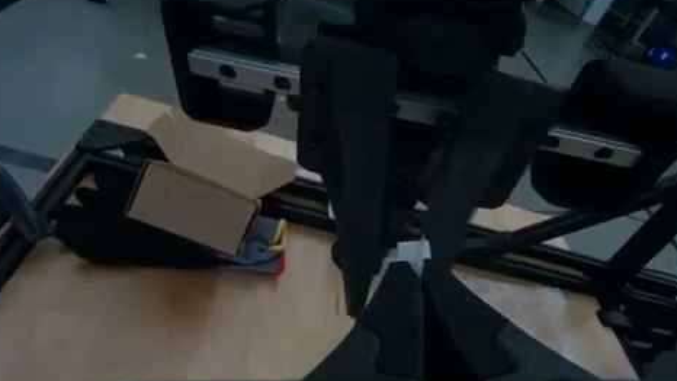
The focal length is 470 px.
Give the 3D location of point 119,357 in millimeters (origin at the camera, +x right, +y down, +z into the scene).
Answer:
(-181, 139, 403)

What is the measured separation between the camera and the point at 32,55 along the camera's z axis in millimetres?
1953

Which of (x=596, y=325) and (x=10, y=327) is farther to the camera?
(x=596, y=325)

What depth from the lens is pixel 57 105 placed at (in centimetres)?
177.8

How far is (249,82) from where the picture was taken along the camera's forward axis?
7.06 inches

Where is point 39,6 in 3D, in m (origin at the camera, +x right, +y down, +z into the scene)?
(-1.364, -0.844, 2.273)

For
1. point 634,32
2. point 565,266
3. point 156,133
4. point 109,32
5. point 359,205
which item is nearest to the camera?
point 359,205

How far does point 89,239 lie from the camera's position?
467 mm

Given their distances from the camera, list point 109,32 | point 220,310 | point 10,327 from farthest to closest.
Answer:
point 109,32 > point 220,310 > point 10,327

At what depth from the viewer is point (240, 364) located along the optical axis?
0.43 metres

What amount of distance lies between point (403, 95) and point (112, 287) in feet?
1.26

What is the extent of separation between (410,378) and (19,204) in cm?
48.7

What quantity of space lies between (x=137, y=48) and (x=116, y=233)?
80.45 inches

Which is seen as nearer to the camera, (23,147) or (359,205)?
(359,205)

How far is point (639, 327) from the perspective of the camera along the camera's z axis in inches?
27.84

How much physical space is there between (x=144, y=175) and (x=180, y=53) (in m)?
0.27

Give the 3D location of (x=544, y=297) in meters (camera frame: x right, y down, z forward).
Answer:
(0.293, 0.152, 0.644)

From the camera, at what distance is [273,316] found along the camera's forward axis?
0.48 meters

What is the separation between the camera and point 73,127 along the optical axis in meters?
1.71

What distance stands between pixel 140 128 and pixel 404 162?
0.50m

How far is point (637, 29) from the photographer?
5.22 m

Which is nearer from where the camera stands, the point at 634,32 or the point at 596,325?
the point at 596,325

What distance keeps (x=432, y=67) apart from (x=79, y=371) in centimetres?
37.2
